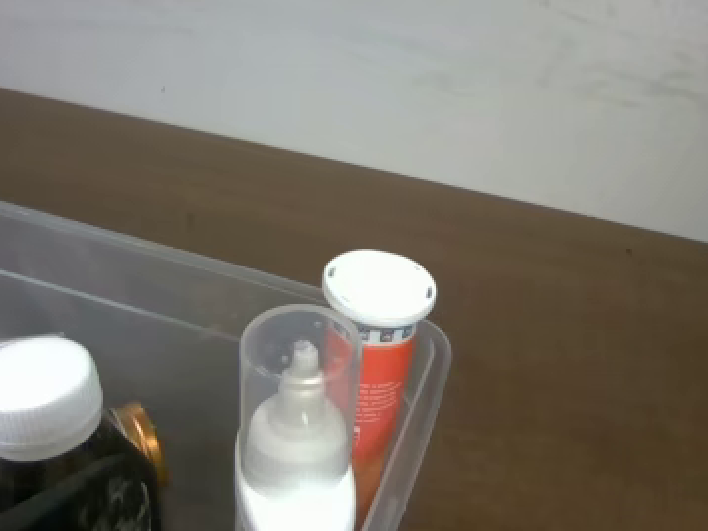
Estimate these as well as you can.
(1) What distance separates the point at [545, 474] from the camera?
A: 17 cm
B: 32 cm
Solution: B: 32 cm
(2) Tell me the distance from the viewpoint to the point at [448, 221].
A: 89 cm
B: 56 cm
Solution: B: 56 cm
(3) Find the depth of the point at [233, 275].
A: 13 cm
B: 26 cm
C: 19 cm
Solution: B: 26 cm
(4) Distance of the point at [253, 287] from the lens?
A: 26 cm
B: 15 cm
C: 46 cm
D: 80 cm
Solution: A: 26 cm
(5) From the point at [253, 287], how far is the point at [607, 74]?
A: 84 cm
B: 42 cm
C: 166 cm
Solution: B: 42 cm
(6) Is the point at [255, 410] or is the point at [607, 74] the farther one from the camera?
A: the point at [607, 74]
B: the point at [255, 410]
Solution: A: the point at [607, 74]
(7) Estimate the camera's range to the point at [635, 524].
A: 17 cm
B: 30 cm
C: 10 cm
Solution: B: 30 cm
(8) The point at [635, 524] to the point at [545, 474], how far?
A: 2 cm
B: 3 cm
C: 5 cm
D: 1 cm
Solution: C: 5 cm
